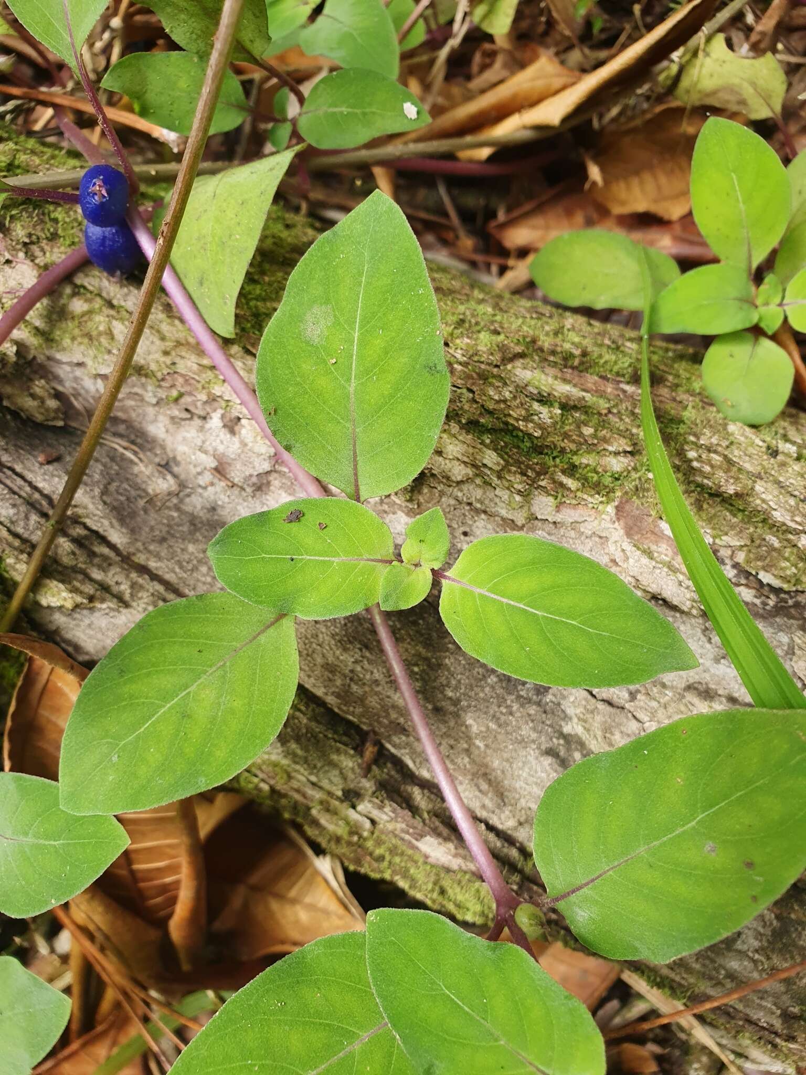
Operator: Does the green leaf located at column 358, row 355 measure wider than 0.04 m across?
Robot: No
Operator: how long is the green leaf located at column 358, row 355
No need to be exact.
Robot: 0.05 m
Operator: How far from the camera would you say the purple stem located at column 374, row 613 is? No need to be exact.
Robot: 0.17 m
